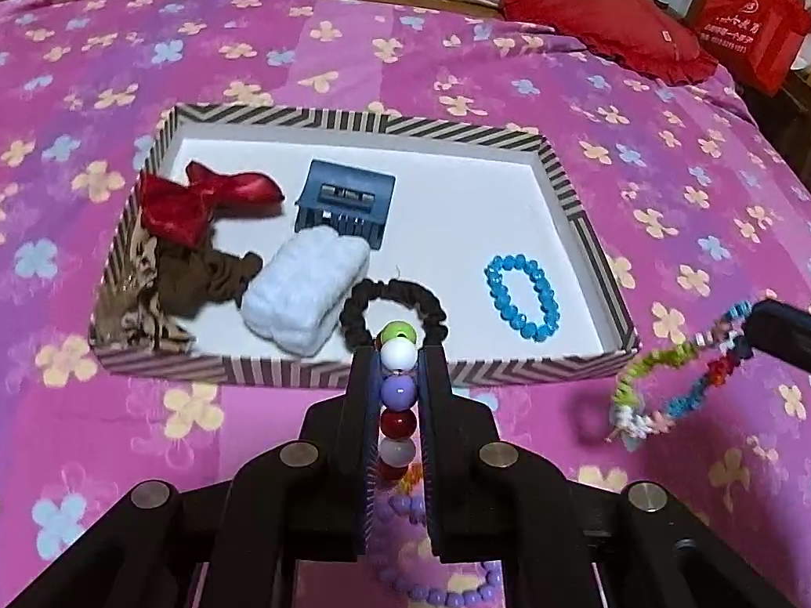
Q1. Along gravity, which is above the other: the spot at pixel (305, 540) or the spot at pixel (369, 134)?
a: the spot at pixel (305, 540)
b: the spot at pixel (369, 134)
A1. a: the spot at pixel (305, 540)

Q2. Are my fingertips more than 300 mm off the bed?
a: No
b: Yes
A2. a: No

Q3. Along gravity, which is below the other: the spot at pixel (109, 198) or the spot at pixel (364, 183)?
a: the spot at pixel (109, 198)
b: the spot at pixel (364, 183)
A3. a: the spot at pixel (109, 198)

